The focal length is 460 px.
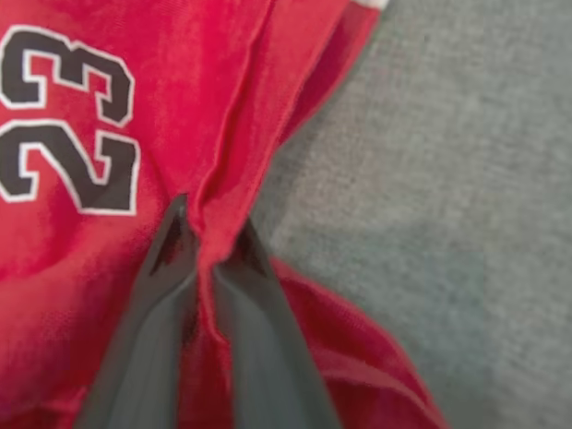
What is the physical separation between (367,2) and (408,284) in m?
0.061

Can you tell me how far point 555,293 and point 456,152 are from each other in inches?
1.23

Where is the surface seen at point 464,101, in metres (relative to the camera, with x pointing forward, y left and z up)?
(0.102, -0.036, 0.024)

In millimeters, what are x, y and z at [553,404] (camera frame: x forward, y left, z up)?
(96, -47, -34)

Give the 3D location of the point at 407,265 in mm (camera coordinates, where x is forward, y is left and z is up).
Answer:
(98, -23, -10)

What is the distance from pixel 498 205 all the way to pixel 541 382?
33 mm

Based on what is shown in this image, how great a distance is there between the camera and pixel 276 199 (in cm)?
10.0

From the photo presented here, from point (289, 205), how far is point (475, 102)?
0.143 ft

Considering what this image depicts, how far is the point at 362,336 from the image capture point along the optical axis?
94 millimetres

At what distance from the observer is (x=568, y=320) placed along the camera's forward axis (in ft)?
0.319

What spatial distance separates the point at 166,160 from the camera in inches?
3.87

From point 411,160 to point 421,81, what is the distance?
17 mm

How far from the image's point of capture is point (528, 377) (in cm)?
9.6

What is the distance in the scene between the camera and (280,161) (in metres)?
0.101

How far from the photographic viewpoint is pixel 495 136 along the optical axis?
101 millimetres

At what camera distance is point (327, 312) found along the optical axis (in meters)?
0.095

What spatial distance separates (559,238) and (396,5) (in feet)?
0.190

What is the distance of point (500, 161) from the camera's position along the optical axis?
0.330ft
